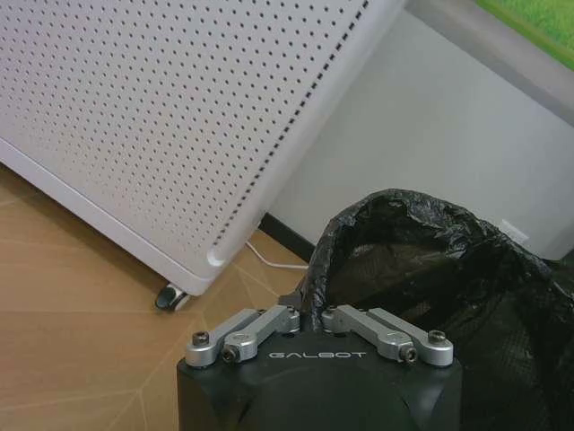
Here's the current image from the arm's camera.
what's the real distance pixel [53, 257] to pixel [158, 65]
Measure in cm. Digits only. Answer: 37.6
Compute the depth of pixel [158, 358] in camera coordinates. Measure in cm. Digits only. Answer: 56.3
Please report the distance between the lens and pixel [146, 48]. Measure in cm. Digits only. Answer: 49.7
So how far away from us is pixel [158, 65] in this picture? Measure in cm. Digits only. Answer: 50.2
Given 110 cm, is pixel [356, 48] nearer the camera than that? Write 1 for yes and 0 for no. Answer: 1
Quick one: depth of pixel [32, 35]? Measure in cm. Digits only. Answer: 52.9
